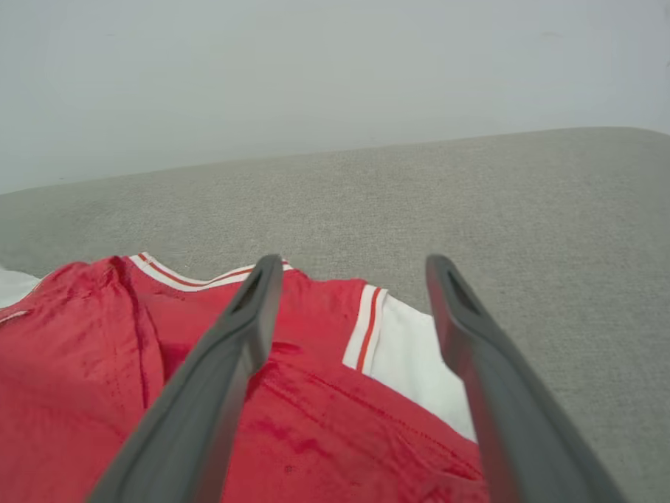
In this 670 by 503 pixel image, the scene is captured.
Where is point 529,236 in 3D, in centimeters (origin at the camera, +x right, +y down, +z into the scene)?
(15.9, -1.2, 28.6)

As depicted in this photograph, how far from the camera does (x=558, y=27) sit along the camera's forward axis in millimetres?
485

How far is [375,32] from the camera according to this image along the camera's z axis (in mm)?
512

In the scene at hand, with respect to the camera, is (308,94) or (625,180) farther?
(308,94)

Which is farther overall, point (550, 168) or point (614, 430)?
point (550, 168)

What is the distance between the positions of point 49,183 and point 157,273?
643 millimetres

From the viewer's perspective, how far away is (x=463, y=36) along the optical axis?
0.505 metres

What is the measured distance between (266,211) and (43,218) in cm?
30.5

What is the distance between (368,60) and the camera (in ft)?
1.768

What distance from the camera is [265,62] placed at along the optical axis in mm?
553

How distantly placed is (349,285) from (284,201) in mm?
152

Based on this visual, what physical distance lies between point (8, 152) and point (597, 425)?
0.989 m

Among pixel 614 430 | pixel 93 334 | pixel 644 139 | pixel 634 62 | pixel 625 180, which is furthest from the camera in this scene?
pixel 634 62

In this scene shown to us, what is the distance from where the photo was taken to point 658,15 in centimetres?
46.0

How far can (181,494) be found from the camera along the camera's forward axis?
0.054 m

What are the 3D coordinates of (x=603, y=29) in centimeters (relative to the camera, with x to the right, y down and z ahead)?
(38.5, -32.0, 48.0)

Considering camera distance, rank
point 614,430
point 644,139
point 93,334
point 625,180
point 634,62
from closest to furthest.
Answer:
point 614,430 → point 93,334 → point 625,180 → point 644,139 → point 634,62

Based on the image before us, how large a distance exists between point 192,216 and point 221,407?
13.65 inches

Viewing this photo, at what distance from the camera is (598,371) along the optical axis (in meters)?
0.203

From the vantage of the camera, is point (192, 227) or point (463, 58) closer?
point (192, 227)

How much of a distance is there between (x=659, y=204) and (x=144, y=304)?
1.404 ft

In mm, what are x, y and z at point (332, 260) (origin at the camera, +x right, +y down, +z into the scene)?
(-2, 7, 299)

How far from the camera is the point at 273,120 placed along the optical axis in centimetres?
61.5
